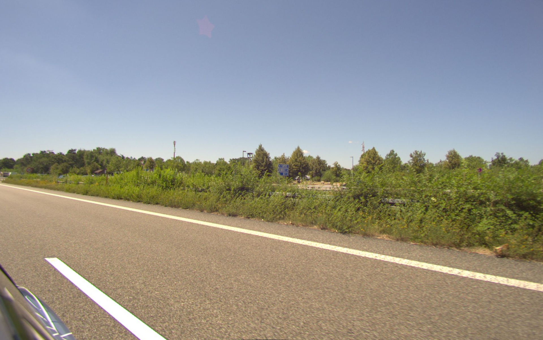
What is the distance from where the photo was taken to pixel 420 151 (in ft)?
145

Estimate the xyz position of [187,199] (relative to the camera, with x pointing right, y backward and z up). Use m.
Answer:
(-3.44, -12.14, -1.29)

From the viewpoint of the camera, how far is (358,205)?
22.9 ft

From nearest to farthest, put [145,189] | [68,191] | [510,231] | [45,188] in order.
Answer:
[510,231] < [145,189] < [68,191] < [45,188]

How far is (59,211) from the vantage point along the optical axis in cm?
1133

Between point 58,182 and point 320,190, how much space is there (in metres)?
31.2

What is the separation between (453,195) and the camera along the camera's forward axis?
21.5 ft

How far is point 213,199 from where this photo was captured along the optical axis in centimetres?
1135

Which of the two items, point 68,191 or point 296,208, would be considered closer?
point 296,208

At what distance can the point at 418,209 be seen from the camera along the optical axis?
6647 millimetres

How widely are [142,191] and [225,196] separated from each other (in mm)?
6599

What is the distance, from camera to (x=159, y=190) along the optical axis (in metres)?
13.7

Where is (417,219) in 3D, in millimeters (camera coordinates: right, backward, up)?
(3562, -6695, -1166)

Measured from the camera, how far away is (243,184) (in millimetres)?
11048

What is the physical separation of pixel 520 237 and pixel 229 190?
896 cm

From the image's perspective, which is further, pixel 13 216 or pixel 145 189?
pixel 145 189

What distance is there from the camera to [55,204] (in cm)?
1399

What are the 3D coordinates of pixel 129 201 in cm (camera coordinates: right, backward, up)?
(-726, -1491, -165)

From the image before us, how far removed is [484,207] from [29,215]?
1380 centimetres

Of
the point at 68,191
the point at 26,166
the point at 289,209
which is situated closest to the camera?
the point at 289,209

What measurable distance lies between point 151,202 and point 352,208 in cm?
962

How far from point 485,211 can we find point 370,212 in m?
2.48

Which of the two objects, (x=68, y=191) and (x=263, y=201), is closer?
(x=263, y=201)
